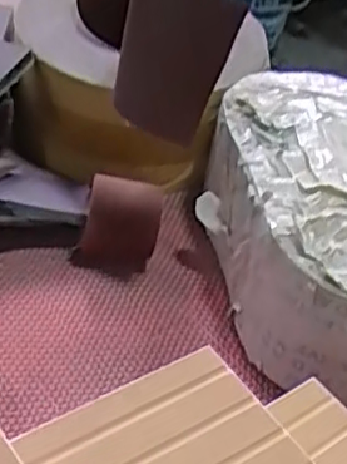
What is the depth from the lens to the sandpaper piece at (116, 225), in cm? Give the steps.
Edge pixels: (133, 180), (106, 273)
Physical span parallel to the image plane ≈ 8.1 cm
Span in the image = √((133 - 106)² + (273 - 180)²) = 97 px
Focal length ≈ 800 px
Depth = focal length · physical span / span in the image = 800 · 8.1 / 97 = 66.8 cm
